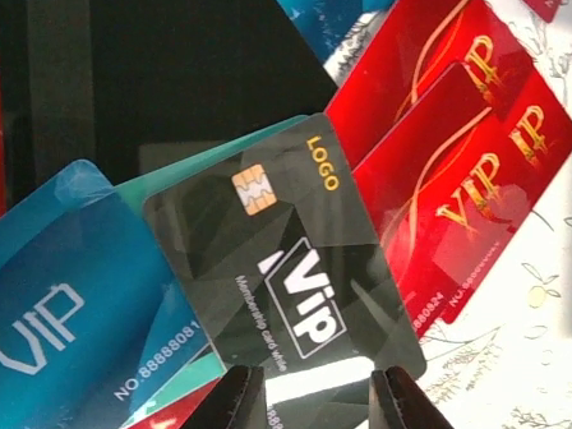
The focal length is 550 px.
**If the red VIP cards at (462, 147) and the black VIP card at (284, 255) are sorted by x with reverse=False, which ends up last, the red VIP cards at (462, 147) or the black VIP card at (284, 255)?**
the red VIP cards

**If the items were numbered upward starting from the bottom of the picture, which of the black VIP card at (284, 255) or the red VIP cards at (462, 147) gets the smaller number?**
the black VIP card

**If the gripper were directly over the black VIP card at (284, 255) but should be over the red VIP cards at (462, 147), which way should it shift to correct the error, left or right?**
right

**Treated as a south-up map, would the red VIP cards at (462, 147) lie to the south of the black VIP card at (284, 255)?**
yes

